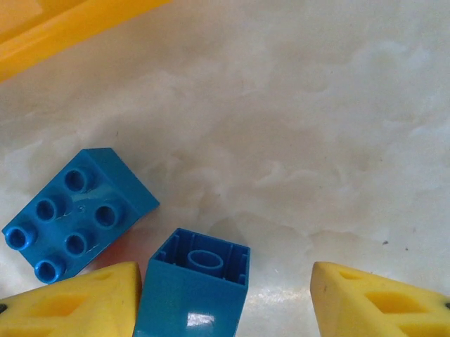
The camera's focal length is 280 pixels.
If columns are counted from the image's left edge, is the glossy blue brick at 193,288's column number minus the studded blue brick at 77,213's positive or negative?
A: negative B: positive
B
Suppose the robot wants the studded blue brick at 77,213 dead centre in its view. Should it rotate the camera right or left?
A: left B: right
A
